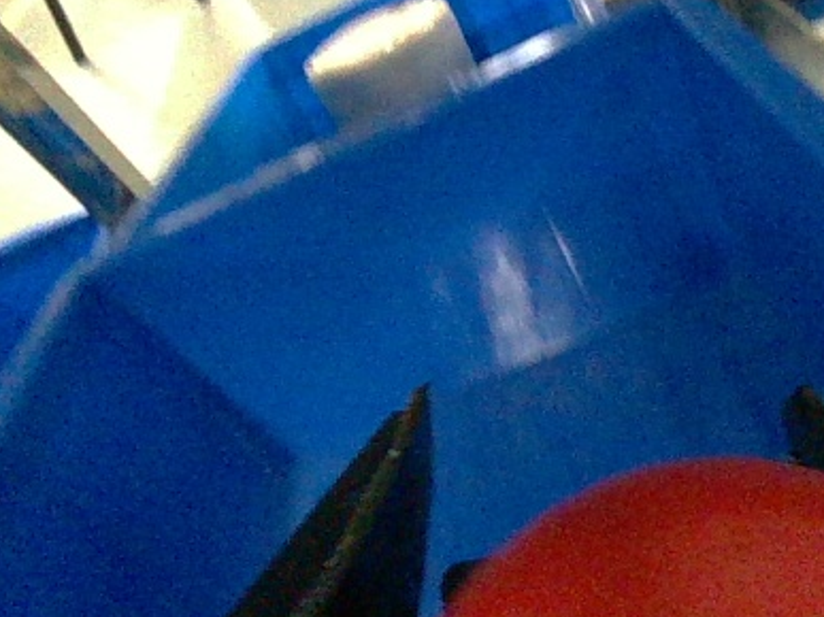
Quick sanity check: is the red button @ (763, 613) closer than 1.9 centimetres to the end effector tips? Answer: no
